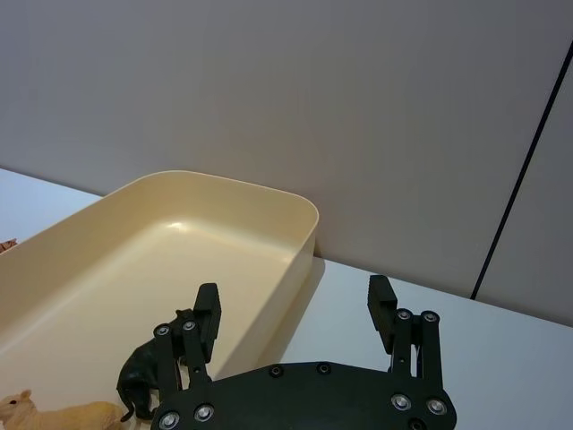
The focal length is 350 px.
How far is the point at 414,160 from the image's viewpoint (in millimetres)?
358

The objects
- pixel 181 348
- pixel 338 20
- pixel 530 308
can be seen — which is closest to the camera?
pixel 181 348

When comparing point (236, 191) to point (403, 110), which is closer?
point (403, 110)

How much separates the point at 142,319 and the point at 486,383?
0.34 metres

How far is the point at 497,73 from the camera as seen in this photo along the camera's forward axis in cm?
29.7

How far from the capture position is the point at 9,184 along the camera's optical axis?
0.59 metres

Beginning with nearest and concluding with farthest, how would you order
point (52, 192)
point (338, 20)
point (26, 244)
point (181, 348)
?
point (181, 348) < point (338, 20) < point (26, 244) < point (52, 192)

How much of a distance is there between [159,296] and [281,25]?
31.1 centimetres

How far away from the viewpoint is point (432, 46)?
0.996ft

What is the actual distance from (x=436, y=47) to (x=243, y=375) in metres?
0.31

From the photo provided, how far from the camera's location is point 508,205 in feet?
1.13

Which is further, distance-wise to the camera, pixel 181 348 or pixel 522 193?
pixel 522 193

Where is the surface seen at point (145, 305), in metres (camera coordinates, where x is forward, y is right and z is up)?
(0.379, -0.155, -0.098)

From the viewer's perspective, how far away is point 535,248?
35.4 centimetres

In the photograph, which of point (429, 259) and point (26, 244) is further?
point (429, 259)

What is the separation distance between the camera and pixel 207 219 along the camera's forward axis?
48.3 centimetres

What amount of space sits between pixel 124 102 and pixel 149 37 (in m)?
0.10

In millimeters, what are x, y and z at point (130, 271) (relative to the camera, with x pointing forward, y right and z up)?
(421, -190, -68)

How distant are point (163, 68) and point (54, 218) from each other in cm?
29.0

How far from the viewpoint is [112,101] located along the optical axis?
0.47 m

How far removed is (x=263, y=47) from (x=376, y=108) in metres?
0.13

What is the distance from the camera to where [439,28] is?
0.30 m

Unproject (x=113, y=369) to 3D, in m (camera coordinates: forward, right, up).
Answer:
(0.318, -0.160, -0.141)
